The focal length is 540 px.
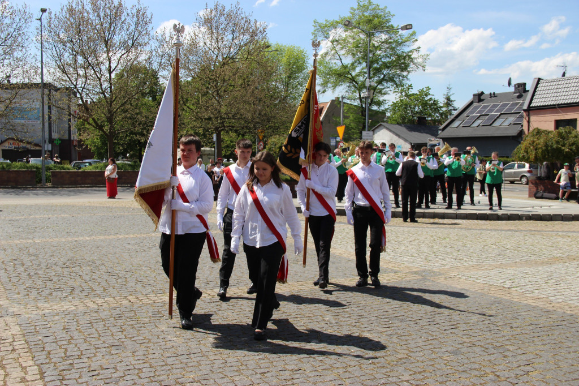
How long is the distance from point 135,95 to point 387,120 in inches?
1671

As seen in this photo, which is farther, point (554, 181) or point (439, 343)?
point (554, 181)

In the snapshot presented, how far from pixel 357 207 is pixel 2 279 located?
4760mm

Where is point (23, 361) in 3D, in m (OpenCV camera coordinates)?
(-2.08, 1.32, 4.21)

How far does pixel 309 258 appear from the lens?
9.09 meters

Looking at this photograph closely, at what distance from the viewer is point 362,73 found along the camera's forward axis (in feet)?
179

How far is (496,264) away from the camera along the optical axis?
852 cm

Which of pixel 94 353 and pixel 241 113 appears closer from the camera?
pixel 94 353

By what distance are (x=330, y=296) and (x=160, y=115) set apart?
9.52 ft

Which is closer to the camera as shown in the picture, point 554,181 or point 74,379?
point 74,379

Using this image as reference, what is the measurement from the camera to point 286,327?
207 inches

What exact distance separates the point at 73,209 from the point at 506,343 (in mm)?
15219

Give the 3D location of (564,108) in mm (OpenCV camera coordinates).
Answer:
(18807, -5791, 36969)

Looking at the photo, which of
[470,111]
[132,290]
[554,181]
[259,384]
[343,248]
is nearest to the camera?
[259,384]

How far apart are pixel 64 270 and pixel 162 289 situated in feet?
6.54

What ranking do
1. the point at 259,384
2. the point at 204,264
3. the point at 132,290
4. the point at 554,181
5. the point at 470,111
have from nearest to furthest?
1. the point at 259,384
2. the point at 132,290
3. the point at 204,264
4. the point at 554,181
5. the point at 470,111

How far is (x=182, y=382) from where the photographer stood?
3.88 meters

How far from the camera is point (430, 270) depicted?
8086 mm

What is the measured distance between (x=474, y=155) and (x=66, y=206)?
14.4 m

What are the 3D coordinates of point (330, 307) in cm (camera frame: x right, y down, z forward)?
(45, 127, 596)

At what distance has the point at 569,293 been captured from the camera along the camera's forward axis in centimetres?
667

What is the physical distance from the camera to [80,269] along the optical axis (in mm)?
7848

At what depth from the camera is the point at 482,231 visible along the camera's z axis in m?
12.7
